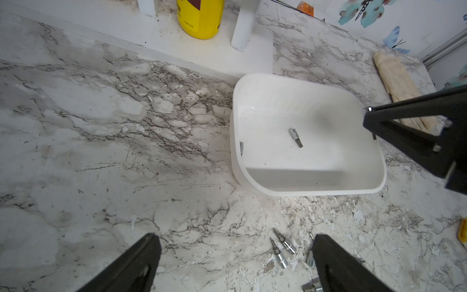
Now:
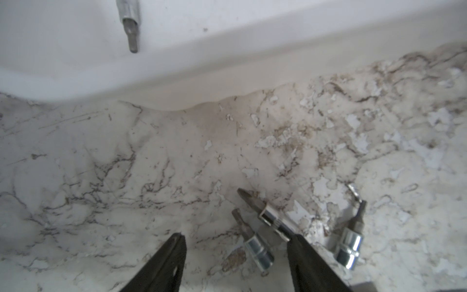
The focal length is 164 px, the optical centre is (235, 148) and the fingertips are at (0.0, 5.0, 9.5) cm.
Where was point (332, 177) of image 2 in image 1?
[304, 229]
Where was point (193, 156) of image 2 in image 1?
[255, 213]
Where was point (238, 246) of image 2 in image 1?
[271, 259]
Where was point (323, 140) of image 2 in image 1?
[301, 214]
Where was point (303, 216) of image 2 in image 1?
[295, 245]
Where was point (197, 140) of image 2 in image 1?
[257, 206]
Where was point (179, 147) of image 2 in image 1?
[249, 208]
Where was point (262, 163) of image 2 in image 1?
[281, 220]
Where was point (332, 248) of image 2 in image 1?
[305, 261]
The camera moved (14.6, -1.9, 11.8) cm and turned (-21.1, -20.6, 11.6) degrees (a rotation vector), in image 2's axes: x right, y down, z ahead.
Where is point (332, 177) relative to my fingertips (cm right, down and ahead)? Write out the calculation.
Same point in image 1: (304, 229)
Lens distortion: small
Corrected for the turn = (304, 229) rotated by (21.1, 20.6, -11.6) degrees = (390, 150)
Disparity in x = 390 - 332 = 58 px
Pixels from centre = 390 - 235 = 155 px
Depth = (focal length * move right - pixels from centre * move ahead) / disparity = (164 * 14.6 - 155 * 11.8) / 58 = (2394.4 - 1829) / 58 = 565.4 / 58 = 9.7 cm
Right of the camera = (x - centre x) * depth / focal length = (332 - 235) * 9.7 / 164 = 5.7 cm
Down from the camera = (y - centre y) * depth / focal length = (177 - 148) * 9.7 / 164 = 1.7 cm
Offset = (right, down, depth) - fingertips = (5.7, 1.7, 9.7) - (0.0, 5.0, 9.5) = (5.7, -3.3, 0.2) cm
Between the fingers? no
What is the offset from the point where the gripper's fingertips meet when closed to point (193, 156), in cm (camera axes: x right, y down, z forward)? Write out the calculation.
Same point in image 1: (255, 213)
Lens distortion: small
Corrected for the turn = (255, 213) rotated by (21.1, 20.6, -11.6) degrees = (325, 141)
Disparity in x = 325 - 193 = 132 px
Pixels from centre = 325 - 235 = 90 px
Depth = (focal length * move right - pixels from centre * move ahead) / disparity = (164 * 14.6 - 90 * 11.8) / 132 = (2394.4 - 1062) / 132 = 1332.4 / 132 = 10.1 cm
Right of the camera = (x - centre x) * depth / focal length = (193 - 235) * 10.1 / 164 = -2.6 cm
Down from the camera = (y - centre y) * depth / focal length = (156 - 148) * 10.1 / 164 = 0.5 cm
Offset = (right, down, depth) - fingertips = (-2.6, 0.5, 10.1) - (0.0, 5.0, 9.5) = (-2.6, -4.5, 0.6) cm
Between the fingers? no
